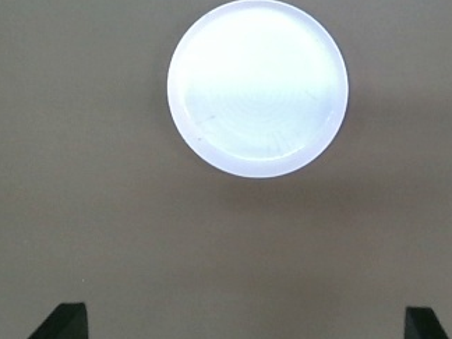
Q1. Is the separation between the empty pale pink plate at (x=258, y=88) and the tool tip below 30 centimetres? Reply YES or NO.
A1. NO

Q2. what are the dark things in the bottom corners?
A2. the gripper's finger tips

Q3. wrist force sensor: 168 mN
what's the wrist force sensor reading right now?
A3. the wrist force sensor reads 168 mN.

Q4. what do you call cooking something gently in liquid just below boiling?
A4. simmering

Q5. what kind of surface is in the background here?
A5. it's a plain, smooth grey-brown surface.

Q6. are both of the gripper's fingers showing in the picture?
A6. yes, both are partly visible

